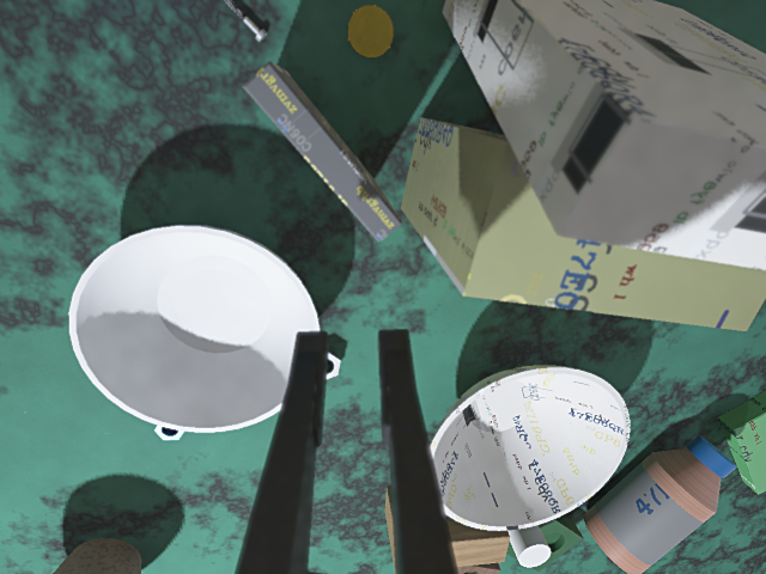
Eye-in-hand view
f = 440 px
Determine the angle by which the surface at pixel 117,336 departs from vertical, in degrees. ~33°
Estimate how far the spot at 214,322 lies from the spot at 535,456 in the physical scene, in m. ~0.25 meters
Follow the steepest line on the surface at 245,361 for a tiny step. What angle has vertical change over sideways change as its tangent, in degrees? ~40°
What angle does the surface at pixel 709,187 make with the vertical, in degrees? ~68°
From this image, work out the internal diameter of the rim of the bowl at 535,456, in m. ~0.13 meters
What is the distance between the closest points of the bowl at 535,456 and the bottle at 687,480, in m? ~0.07 meters
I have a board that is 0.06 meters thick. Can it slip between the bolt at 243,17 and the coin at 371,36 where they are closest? no
